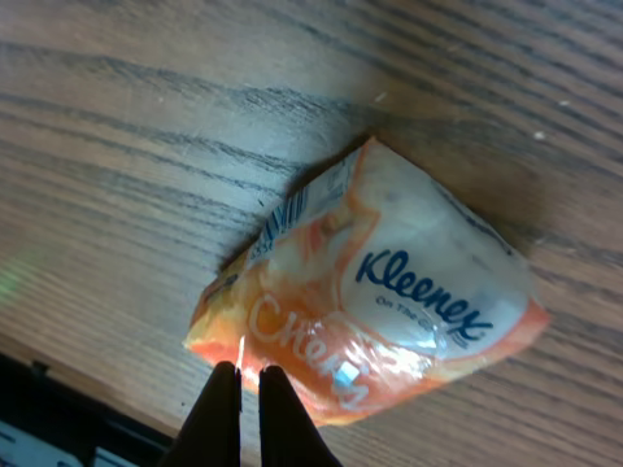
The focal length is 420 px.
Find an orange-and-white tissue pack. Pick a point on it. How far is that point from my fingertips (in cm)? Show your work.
Where the fingertips would meet: pixel (260, 386), depth ≈ 9.5 cm
Orange-and-white tissue pack: pixel (375, 296), depth ≈ 8.5 cm
Ahead = object depth − fingertip depth = 8.5 − 9.5 = -1.0 cm
Right of the fingertips ≈ 2.3 cm
Down from the fingertips ≈ -2.2 cm
Straight-line distance = √(ahead² + right² + down²) = √((-1.0)² + 2.3² + (-2.2)²) = 3.3 cm
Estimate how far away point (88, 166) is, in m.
0.129
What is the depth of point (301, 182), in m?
0.110
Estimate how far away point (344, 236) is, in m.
0.088
